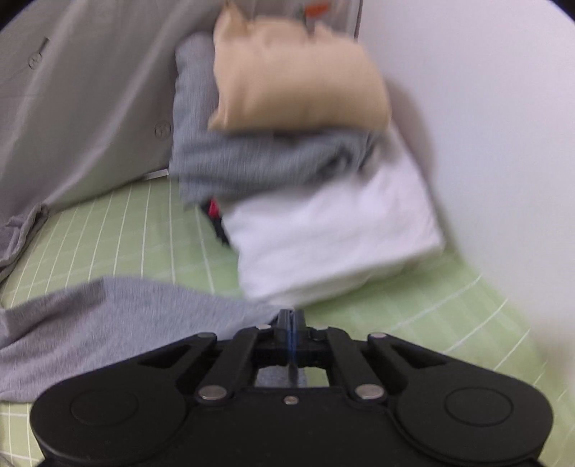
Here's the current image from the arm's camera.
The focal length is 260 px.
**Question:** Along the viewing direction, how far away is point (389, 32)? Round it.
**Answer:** 27 cm

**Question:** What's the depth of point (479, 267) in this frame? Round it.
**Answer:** 26 cm

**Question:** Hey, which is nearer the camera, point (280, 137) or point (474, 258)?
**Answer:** point (280, 137)

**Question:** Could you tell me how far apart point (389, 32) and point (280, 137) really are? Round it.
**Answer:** 26 cm

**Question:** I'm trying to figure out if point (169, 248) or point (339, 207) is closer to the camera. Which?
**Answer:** point (339, 207)

